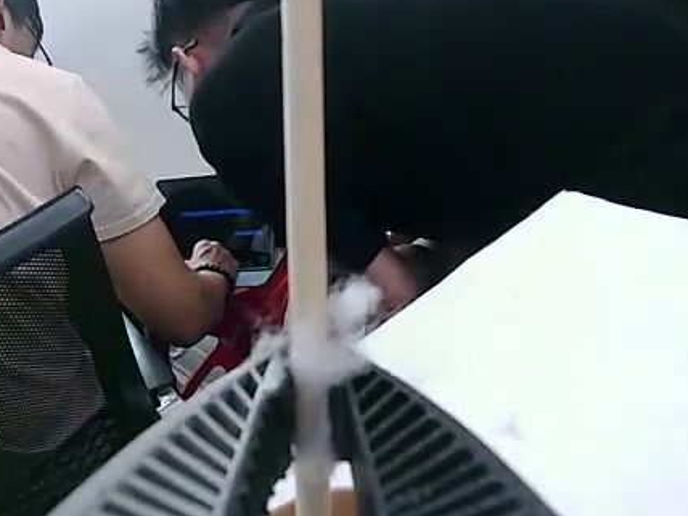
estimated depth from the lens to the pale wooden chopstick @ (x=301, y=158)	12.2 cm
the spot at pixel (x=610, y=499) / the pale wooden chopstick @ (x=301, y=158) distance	38.4 cm
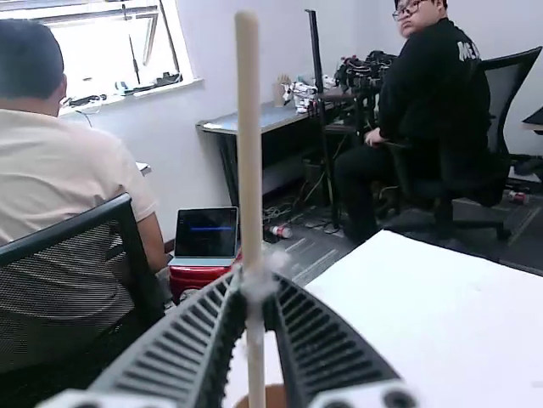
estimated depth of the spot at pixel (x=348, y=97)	195.7 cm
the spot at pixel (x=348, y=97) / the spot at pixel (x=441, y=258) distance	142.8 cm
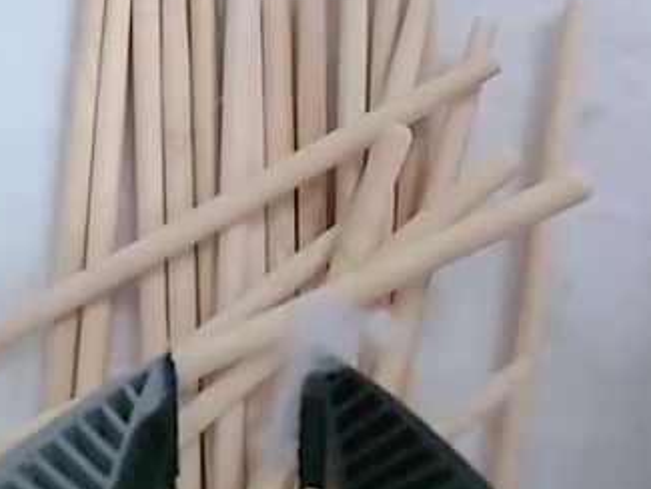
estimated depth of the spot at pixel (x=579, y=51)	17.9 cm
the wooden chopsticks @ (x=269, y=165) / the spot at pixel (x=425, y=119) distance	3.0 cm
